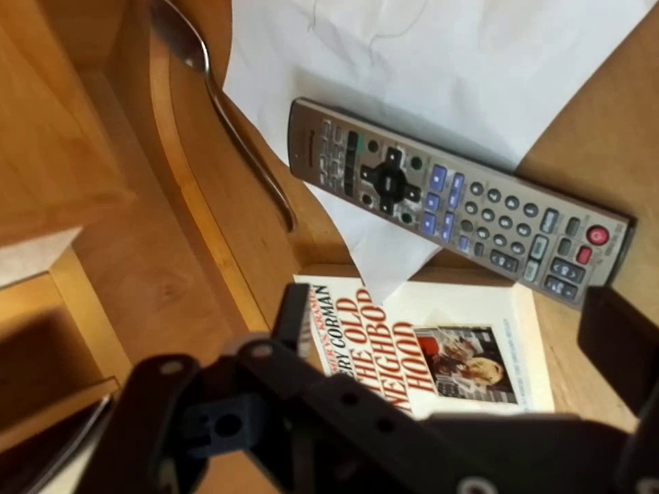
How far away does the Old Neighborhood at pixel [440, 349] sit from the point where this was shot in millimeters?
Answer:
Approximately 281 millimeters.
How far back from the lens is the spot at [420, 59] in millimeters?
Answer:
Approximately 227 millimeters.
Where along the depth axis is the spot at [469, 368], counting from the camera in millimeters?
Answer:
Approximately 272 millimeters.
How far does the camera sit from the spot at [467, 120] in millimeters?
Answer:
Approximately 222 millimeters.
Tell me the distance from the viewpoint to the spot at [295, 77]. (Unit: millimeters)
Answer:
Approximately 291 millimeters.
